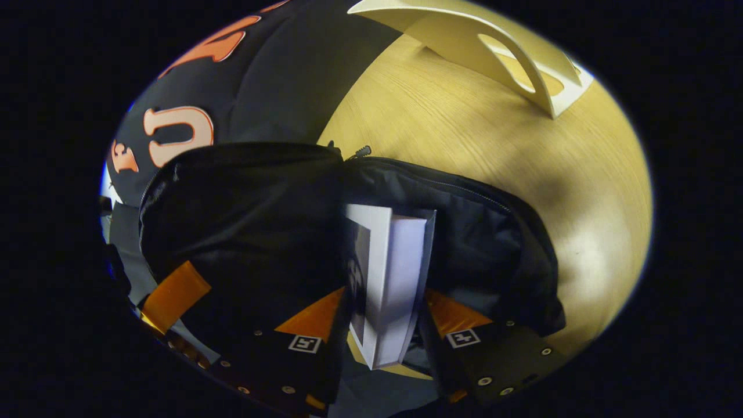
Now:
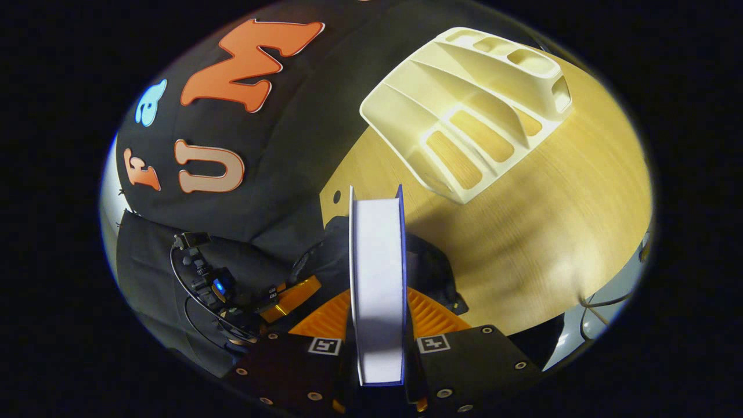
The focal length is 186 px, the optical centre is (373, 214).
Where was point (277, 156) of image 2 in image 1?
[251, 105]
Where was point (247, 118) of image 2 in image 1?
[213, 68]
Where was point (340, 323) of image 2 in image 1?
on the gripper
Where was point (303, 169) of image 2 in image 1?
[286, 120]
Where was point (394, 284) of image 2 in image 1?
moved
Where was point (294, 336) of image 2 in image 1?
on the gripper
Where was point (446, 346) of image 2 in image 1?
on the gripper
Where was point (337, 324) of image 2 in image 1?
on the gripper
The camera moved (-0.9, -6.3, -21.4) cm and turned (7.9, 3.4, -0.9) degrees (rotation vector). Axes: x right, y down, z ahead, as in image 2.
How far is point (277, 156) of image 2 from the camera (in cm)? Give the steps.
In image 1: (251, 105)
Lens distortion: too large to triangulate
Estimated depth ≈ 57.9 cm
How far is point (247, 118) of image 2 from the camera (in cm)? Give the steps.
In image 1: (213, 68)
Lens distortion: too large to triangulate
Estimated depth ≈ 38.5 cm
